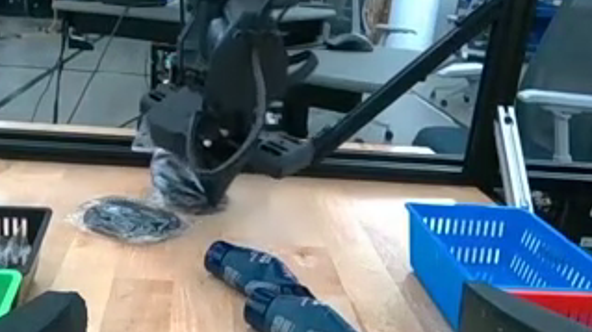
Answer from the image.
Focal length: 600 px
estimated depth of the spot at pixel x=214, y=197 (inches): 24.2
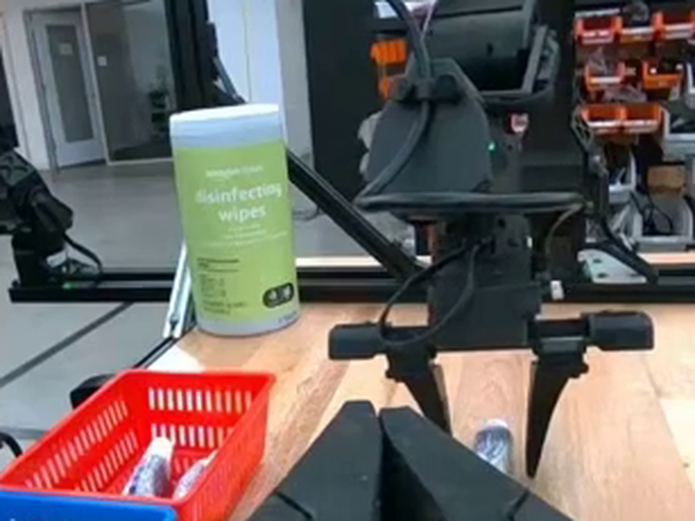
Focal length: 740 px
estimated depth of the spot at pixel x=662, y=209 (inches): 94.8
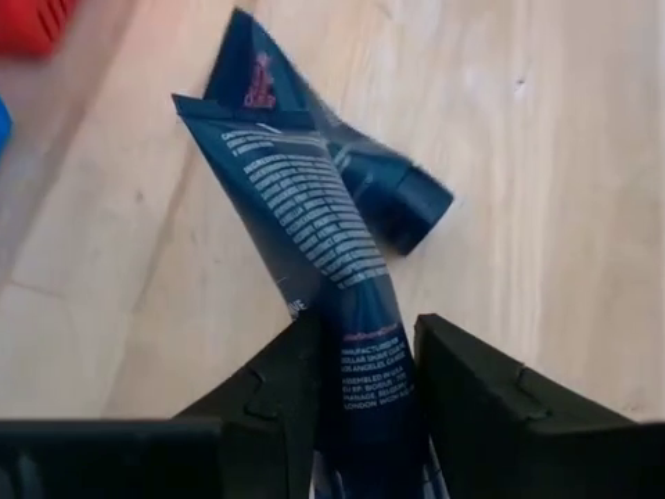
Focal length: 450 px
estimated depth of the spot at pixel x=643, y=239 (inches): 7.0
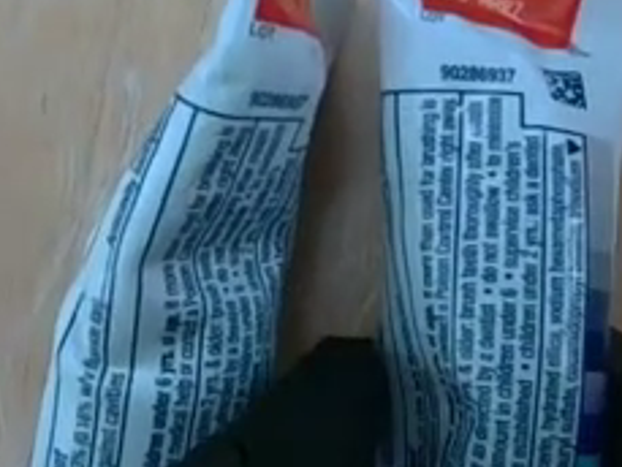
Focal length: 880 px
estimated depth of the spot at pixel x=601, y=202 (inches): 3.3
